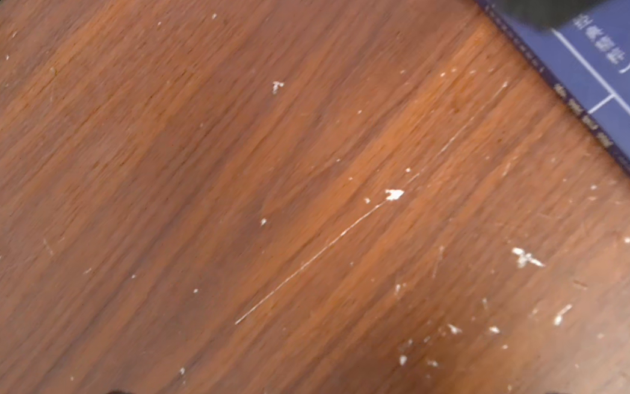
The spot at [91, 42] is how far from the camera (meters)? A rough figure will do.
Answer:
Approximately 0.21 meters.
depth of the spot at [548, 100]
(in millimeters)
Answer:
139 millimeters, roughly.
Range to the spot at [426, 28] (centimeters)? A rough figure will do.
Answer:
It's roughly 15 centimeters from the lens.
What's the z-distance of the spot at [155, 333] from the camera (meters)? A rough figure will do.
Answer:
Approximately 0.18 meters.
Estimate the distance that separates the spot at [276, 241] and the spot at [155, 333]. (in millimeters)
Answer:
64 millimeters
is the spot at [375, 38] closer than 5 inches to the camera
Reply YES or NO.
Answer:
NO
